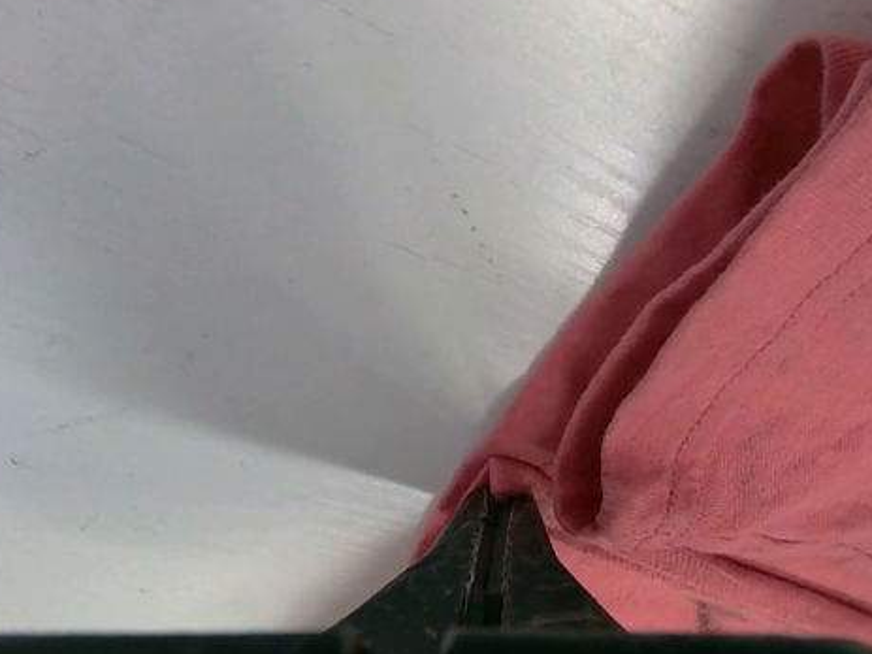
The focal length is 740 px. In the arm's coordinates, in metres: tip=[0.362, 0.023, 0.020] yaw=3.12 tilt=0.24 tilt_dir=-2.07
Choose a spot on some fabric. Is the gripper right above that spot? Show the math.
Fabric: at (848, 408)
Going straight down, the gripper lands at: (503, 507)
Offset right in the image ≈ 0.066 m
Offset up in the image ≈ 0.023 m
Image right, in the arm's axes = (cos(yaw), sin(yaw)) = (cos(3.12), sin(3.12)) = (-1.000, 0.022)
Image up, in the arm's axes = (-sin(yaw), cos(yaw)) = (-0.022, -1.000)
Move = offset right × image right + offset up × image up = 0.066 × (-1.000, 0.022) + 0.023 × (-0.022, -1.000) = (-0.067, -0.022) m
Target = tip + move = (0.362, 0.023) + (-0.067, -0.022) = (0.295, 0.001) m
Distance to move = √((-0.067)² + (-0.022)²) = 0.071 m
Lined up (within 0.02 m)? 0.071 ≥ 0.02, so no
